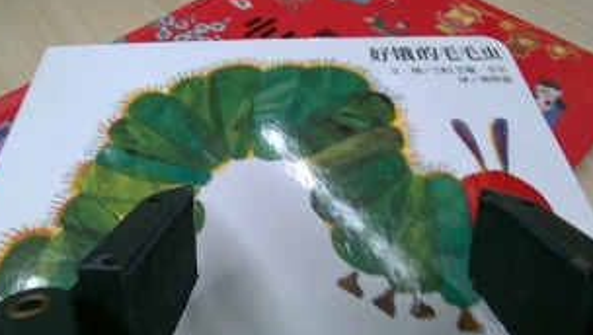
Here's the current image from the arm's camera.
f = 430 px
Q1. camera to point (104, 71) distance pls
I need it in m. Digits only.
A1. 0.155

Q2. Which is closer to the camera if you compare point (125, 152) and point (231, 41)?
A2. point (125, 152)

Q3. How long would a straight line from point (125, 152) to point (227, 125) be, in m? Digits only.
A3. 0.033

Q4. Could you estimate how far point (75, 78) is from the camera, in m? Digits only.
A4. 0.153

Q5. Estimate the distance between the camera and point (79, 98). I need it in m. Digits only.
A5. 0.146

Q6. Which would the camera see as farther away: point (227, 125) or point (545, 108)?
A6. point (545, 108)

